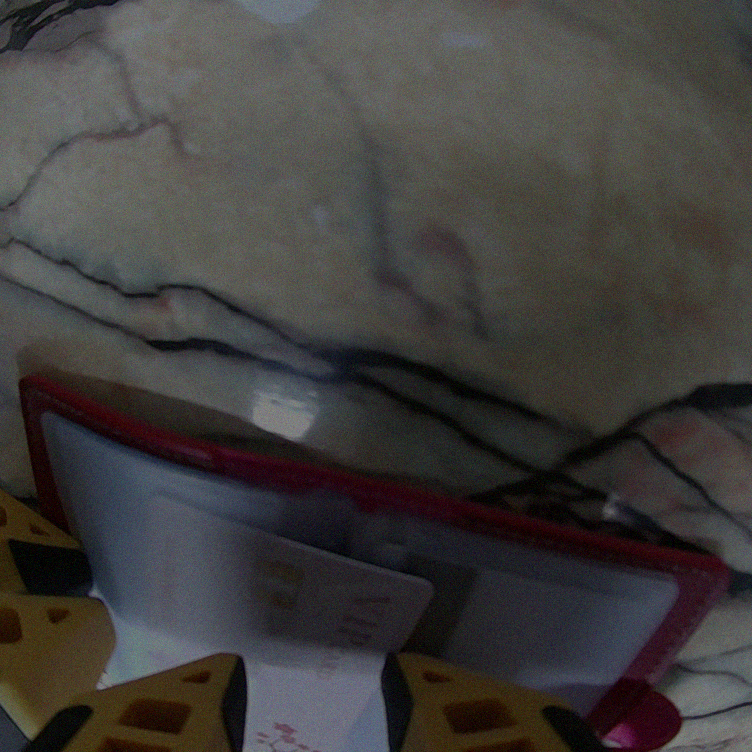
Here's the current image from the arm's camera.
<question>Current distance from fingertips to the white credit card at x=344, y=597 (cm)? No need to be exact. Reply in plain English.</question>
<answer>Measured at the fingertips, my distance to the white credit card at x=344, y=597 is 1 cm.</answer>
